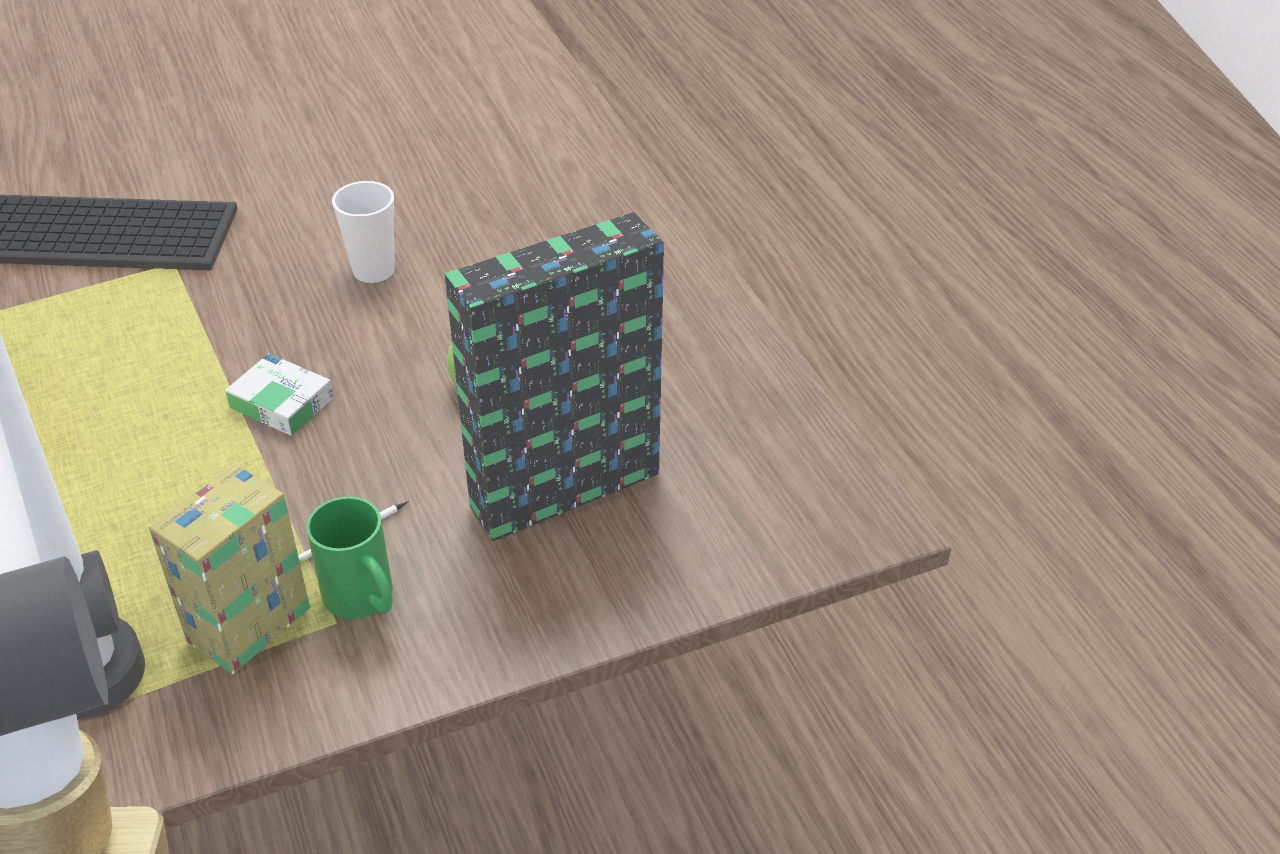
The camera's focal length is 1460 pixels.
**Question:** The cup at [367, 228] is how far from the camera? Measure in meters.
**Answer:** about 1.71 meters

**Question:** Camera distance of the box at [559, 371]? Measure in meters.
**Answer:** about 1.37 meters

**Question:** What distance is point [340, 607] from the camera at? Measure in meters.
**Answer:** about 1.39 meters

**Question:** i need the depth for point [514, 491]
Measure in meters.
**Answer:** about 1.44 meters

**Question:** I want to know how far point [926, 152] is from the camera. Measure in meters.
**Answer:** about 3.38 meters

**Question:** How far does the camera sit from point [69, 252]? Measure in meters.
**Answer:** about 1.80 meters

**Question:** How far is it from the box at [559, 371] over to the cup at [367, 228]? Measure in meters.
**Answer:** about 0.46 meters

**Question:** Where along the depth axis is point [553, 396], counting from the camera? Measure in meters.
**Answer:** about 1.39 meters

